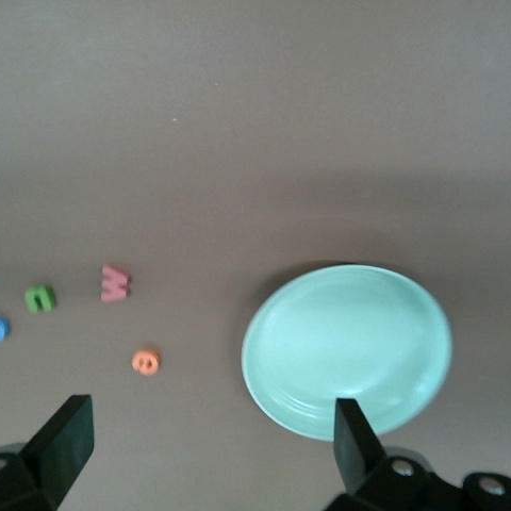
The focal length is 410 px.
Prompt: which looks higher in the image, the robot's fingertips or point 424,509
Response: the robot's fingertips

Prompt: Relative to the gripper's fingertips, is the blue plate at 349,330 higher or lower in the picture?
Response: higher

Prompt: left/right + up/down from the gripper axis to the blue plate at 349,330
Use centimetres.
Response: right: 11.7 centimetres / down: 4.1 centimetres

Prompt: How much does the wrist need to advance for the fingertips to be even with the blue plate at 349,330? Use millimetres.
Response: 239 millimetres

